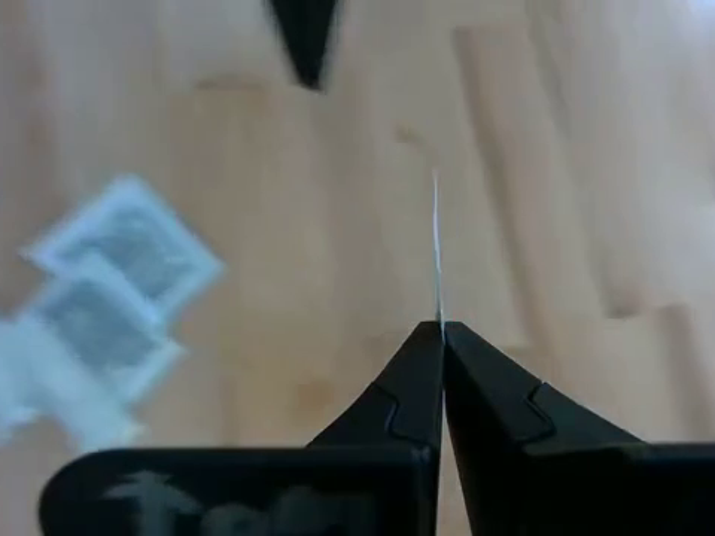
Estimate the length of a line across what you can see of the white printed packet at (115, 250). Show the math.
Physical span ≈ 5.8 cm
Endpoints: (79, 211), (175, 314)
Span in pixels = √((175 − 79)² + (314 − 211)²) = 141 px
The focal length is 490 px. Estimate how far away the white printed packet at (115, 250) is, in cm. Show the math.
Depth = focal length × physical span ÷ span in pixels = 490 × 5.8 ÷ 141 = 20.2 cm
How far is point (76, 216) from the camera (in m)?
0.196
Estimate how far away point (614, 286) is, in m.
0.233
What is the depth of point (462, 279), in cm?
22.1
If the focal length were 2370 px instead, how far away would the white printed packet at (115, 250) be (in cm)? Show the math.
Depth = focal length × physical span ÷ span in pixels = 2370 × 5.8 ÷ 141 = 97.5 cm
